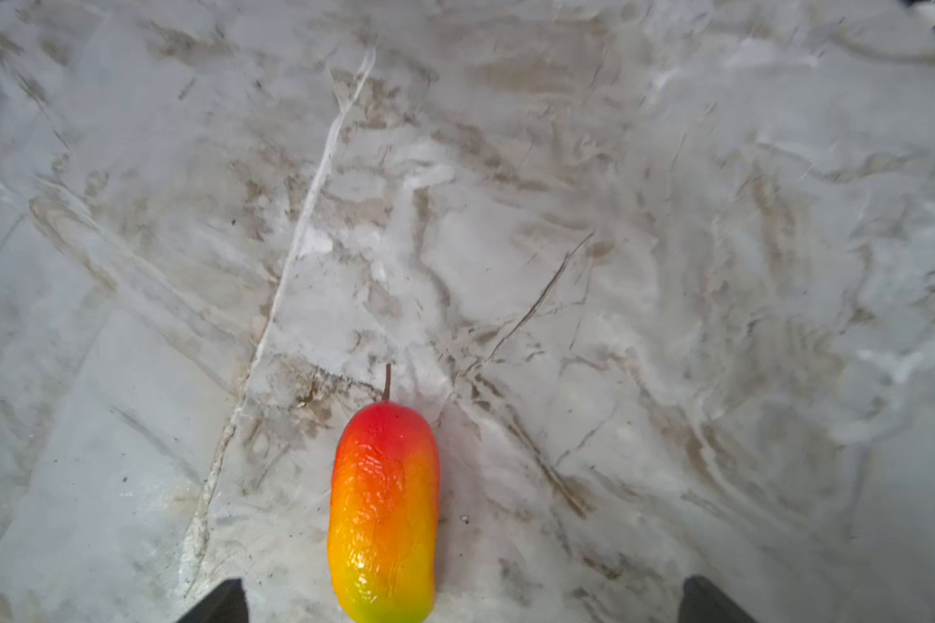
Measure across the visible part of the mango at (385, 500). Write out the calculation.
Real span ≈ 4.0 cm
Opposite edges: (330, 497), (439, 503)
Apparent span = √((439 - 330)² + (503 - 497)²) = 109 px
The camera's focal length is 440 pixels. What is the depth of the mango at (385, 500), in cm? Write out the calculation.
Distance from the camera = focal length · real span / apparent span = 440 · 4.0 / 109 = 16.1 cm
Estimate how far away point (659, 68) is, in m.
0.280
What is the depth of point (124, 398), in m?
0.210
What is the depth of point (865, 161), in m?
0.262
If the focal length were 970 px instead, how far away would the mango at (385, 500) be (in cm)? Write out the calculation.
Distance from the camera = focal length · real span / apparent span = 970 · 4.0 / 109 = 35.6 cm
